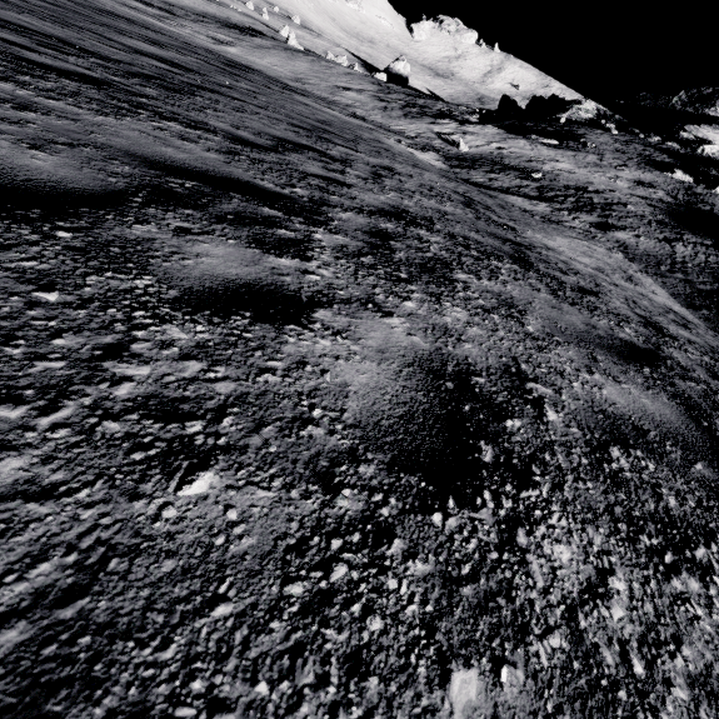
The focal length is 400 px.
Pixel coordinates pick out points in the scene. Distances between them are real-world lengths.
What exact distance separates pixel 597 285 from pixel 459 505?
23.9 feet

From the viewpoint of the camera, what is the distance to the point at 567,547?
1.33m

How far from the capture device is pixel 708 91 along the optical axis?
55880mm

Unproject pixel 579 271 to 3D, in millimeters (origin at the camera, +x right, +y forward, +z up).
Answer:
(4271, 7874, 1707)

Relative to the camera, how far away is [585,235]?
1548 cm

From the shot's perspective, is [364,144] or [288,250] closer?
[288,250]

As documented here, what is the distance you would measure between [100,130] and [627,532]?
4.22 meters

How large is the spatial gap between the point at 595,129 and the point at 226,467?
5719 cm

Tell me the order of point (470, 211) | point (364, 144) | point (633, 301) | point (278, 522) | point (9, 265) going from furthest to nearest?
point (364, 144)
point (470, 211)
point (633, 301)
point (9, 265)
point (278, 522)

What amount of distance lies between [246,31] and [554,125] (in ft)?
105

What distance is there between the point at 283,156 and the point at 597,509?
5448mm

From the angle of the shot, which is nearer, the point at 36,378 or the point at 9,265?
the point at 36,378

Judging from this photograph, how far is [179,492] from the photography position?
0.95 meters

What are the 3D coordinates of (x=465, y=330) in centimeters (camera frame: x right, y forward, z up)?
(69, 262, 19)

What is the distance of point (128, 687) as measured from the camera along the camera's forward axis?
0.64 meters

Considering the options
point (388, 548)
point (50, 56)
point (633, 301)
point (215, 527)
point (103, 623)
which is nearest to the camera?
point (103, 623)

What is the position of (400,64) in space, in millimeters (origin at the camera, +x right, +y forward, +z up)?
(7014, 68397, 50645)

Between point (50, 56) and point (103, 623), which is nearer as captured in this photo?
point (103, 623)

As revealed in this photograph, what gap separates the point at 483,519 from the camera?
1274 millimetres

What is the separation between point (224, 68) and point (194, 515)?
16.8m

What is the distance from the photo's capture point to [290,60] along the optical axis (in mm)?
28026

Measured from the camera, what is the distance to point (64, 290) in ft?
4.50

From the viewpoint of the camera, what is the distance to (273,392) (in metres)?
1.37
